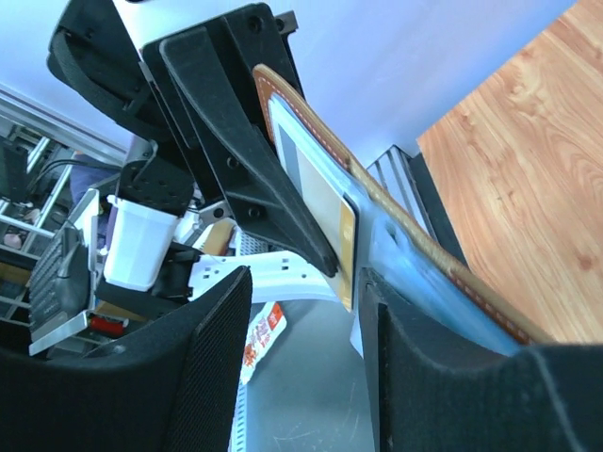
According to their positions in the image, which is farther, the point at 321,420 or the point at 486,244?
the point at 321,420

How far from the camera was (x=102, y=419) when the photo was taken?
0.180 feet

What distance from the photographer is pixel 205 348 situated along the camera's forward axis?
0.090 m

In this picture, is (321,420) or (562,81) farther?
(321,420)

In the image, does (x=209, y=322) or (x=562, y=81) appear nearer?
(x=209, y=322)

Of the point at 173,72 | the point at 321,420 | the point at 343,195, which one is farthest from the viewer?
the point at 321,420

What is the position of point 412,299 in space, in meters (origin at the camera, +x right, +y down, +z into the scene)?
(0.032, 0.021, 0.115)

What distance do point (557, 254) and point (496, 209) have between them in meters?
0.103

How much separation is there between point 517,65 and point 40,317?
2.913 feet

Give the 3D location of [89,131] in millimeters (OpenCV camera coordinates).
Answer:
(-342, -153, 669)

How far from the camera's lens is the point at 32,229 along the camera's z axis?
384.9 centimetres

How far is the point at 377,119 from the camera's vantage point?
69.0cm

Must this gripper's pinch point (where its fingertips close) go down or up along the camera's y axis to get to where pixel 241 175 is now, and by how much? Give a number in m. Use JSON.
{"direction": "up", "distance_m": 0.044}

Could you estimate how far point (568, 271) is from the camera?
0.401m

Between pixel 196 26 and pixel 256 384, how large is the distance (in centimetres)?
70.4

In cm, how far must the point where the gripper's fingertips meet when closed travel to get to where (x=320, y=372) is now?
53.5

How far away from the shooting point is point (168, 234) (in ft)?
1.288

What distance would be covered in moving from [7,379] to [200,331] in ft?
0.163

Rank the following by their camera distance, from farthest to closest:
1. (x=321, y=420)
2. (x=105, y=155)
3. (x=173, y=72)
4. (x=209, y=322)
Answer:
(x=105, y=155) → (x=321, y=420) → (x=173, y=72) → (x=209, y=322)

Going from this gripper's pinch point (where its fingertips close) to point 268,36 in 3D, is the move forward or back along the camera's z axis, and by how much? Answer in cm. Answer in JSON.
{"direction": "forward", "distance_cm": 3.3}

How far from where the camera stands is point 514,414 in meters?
0.037

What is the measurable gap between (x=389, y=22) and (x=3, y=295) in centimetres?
474.5

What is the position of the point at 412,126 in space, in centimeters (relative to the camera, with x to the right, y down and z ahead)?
(19.5, -17.5, 70.2)

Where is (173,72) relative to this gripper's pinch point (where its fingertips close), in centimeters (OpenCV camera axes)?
(-5.6, -8.4, 2.5)

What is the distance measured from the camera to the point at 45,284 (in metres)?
0.707

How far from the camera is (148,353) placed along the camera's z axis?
7.3cm
